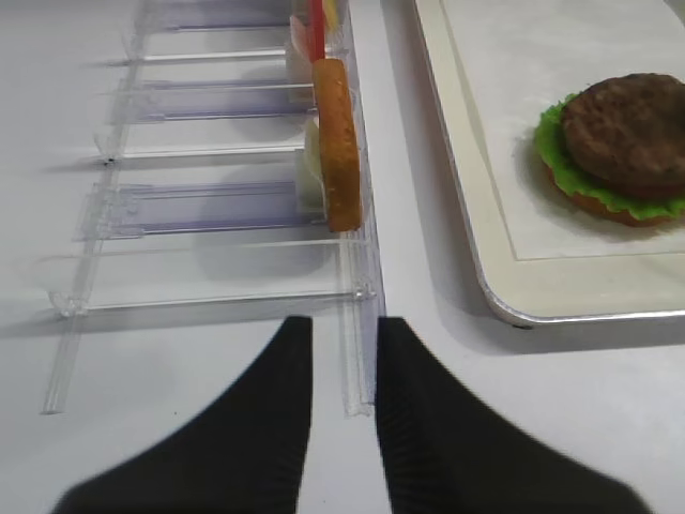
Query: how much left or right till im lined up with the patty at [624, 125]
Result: 17 cm right.
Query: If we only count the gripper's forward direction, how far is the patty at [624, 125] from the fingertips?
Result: Roughly 22 cm.
